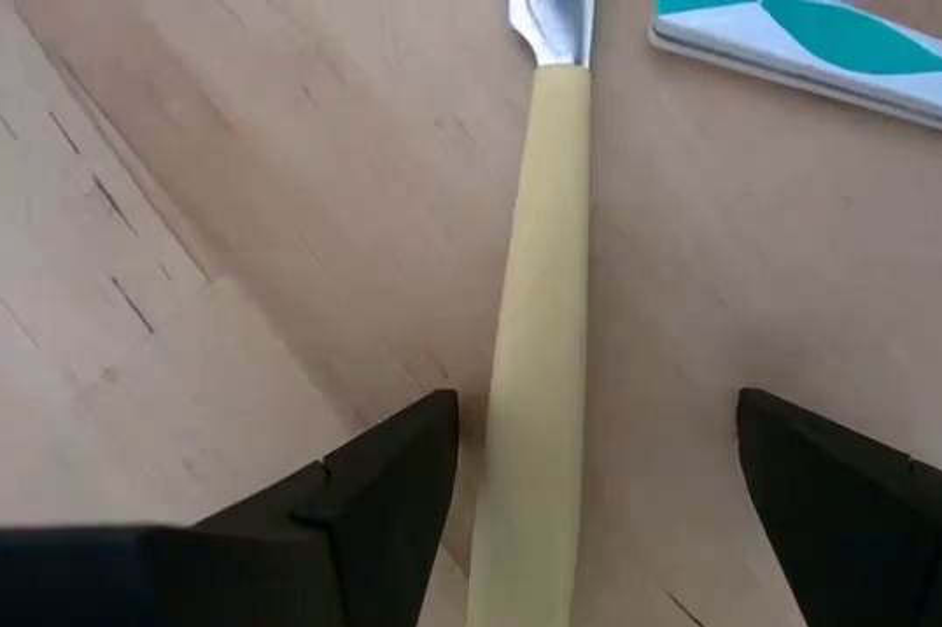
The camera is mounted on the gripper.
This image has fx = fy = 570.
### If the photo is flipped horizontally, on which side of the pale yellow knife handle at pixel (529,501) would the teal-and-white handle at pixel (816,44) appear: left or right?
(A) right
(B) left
B

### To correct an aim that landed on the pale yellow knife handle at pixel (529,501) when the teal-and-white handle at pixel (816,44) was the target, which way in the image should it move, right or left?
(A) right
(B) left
A

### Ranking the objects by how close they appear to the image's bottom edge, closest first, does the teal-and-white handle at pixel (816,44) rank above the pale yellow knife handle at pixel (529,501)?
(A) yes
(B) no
B

